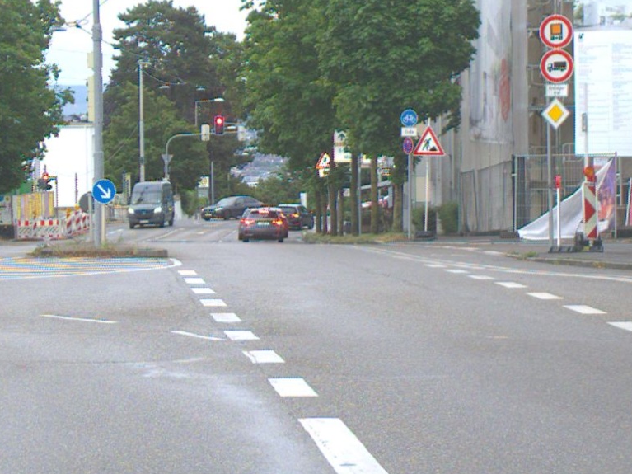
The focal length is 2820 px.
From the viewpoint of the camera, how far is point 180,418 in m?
16.8

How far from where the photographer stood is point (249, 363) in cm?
2137

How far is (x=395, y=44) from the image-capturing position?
238ft

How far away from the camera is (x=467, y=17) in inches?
2826

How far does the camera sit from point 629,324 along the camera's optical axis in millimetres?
26850

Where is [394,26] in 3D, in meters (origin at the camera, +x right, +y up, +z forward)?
(1.97, 5.28, 71.56)

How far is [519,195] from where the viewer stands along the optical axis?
78.1 metres

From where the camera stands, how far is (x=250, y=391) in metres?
18.7

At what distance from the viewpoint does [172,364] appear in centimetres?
2100

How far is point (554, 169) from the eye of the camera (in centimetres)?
7885
